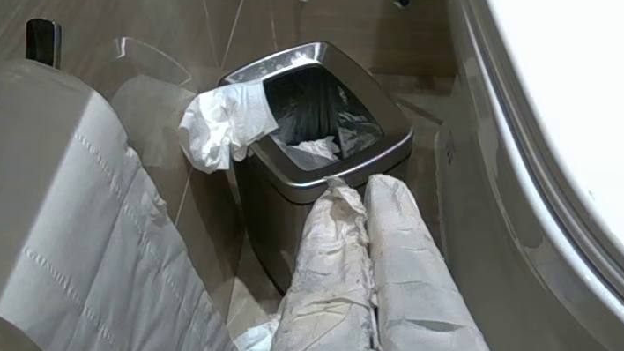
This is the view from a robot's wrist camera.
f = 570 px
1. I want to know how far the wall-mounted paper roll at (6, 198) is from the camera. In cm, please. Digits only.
19.9
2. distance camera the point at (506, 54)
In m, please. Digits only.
0.498
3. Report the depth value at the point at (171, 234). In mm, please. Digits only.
304
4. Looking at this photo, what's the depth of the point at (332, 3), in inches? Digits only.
43.5
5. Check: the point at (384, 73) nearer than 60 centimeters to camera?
No.
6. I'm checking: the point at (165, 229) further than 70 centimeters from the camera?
No.
